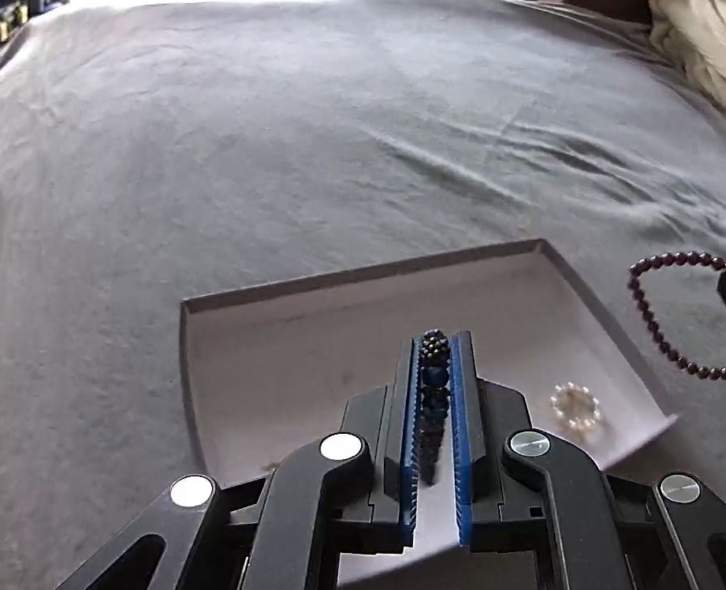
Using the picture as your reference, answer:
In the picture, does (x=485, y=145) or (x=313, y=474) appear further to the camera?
(x=485, y=145)

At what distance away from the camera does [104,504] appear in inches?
9.39

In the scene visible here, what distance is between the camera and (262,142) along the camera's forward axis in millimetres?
489

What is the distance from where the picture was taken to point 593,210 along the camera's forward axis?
0.48 metres

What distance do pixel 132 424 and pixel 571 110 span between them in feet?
2.29

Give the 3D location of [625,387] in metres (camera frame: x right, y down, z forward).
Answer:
(0.195, 0.076, 0.325)

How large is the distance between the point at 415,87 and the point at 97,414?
55.5 cm

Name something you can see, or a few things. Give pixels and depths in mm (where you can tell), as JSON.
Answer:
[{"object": "tray", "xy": [296, 335], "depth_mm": 339}, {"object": "maroon bracelet", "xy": [683, 319]}]

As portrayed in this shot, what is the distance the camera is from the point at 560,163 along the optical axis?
1.749 feet

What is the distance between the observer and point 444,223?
0.44 meters

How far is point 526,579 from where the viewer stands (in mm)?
236

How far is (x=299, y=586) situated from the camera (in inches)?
2.21

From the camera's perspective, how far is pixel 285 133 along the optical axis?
1.659ft

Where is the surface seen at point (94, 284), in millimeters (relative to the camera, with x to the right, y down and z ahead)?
(-212, -2, 341)

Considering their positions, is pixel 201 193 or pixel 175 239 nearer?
pixel 175 239

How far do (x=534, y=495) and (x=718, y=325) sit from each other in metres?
0.44

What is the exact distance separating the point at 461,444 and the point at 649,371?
292 mm

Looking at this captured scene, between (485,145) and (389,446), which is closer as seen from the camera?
(389,446)
